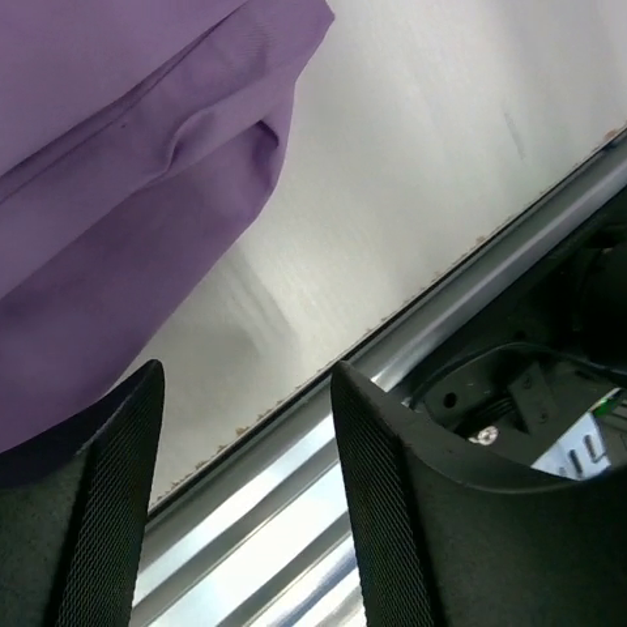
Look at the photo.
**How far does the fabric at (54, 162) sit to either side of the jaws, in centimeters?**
5.0 to the left

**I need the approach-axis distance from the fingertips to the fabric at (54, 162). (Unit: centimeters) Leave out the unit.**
3.7

